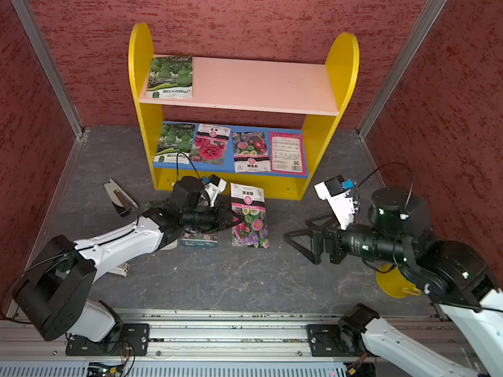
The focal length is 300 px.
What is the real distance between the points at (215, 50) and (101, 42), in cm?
37.6
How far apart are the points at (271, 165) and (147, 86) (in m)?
0.45
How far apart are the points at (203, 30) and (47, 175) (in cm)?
72.1
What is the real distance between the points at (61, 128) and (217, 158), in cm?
63.3
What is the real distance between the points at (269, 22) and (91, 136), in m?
0.81
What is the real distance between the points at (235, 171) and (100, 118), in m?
0.63
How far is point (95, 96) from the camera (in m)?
1.15
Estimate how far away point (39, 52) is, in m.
0.97
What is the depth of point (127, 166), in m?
1.11
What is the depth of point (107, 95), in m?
1.14
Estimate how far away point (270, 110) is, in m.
0.72
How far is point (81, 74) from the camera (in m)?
1.07
